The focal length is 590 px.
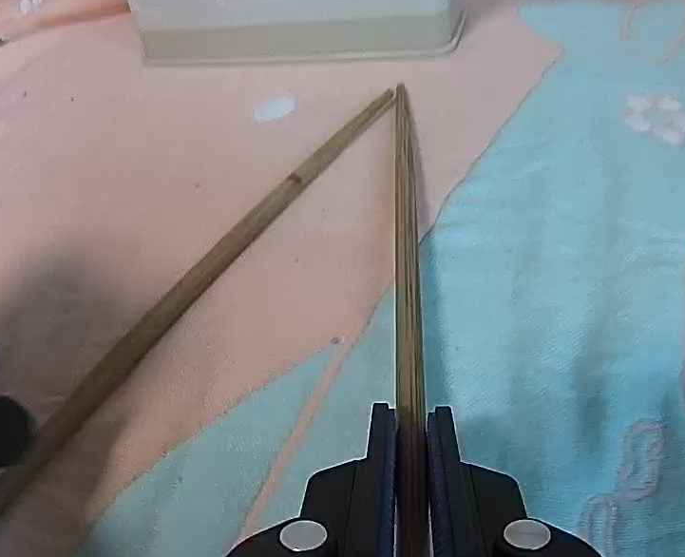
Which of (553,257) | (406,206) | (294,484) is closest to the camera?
(294,484)

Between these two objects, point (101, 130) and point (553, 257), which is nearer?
point (553, 257)

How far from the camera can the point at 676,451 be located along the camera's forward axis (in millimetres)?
123

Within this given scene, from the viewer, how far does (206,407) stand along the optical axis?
0.160 meters

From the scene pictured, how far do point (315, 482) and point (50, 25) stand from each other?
47.9cm

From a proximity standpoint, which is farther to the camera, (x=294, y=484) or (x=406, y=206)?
(x=406, y=206)

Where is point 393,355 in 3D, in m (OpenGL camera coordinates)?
(0.014, -0.021, -0.161)

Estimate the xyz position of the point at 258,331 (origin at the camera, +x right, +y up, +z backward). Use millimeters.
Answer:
(-25, -16, -175)

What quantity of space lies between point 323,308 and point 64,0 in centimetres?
41.8

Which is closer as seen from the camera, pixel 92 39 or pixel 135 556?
pixel 135 556

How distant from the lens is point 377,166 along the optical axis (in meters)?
0.218

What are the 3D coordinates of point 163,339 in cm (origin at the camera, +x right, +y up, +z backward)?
(-5.7, -1.9, -17.9)

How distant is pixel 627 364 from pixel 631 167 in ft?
0.293

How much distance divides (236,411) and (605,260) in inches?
4.64

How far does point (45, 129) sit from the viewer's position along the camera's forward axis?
29.9 centimetres

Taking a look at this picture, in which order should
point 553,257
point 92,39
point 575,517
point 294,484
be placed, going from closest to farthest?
point 575,517 → point 294,484 → point 553,257 → point 92,39

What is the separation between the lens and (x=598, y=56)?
0.834 feet

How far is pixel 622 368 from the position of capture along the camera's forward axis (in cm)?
14.1

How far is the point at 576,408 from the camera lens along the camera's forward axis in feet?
0.448

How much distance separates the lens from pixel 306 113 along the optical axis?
254 millimetres

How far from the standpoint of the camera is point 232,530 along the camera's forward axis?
0.134 m

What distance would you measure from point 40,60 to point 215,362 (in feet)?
1.138

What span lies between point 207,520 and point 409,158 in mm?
144
